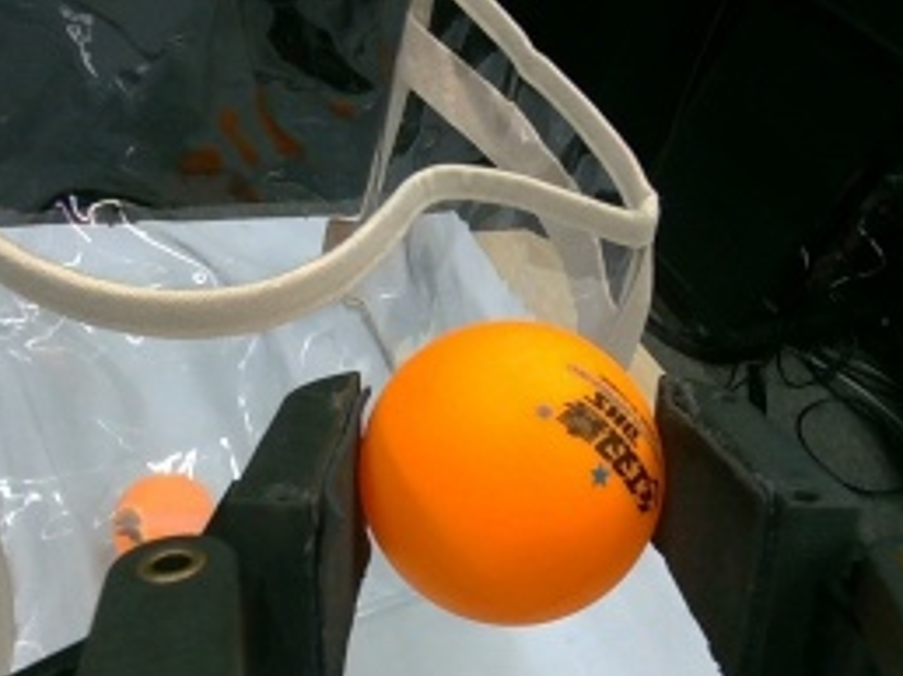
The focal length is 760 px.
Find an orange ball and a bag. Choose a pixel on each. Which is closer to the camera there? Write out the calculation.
Orange ball: at (166, 506), depth ≈ 29.5 cm
Bag: at (166, 190), depth ≈ 42.4 cm
Comparison: 29.5 < 42.4
Answer: orange ball
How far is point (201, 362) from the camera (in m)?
0.395
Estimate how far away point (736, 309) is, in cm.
160.0
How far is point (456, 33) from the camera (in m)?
0.314
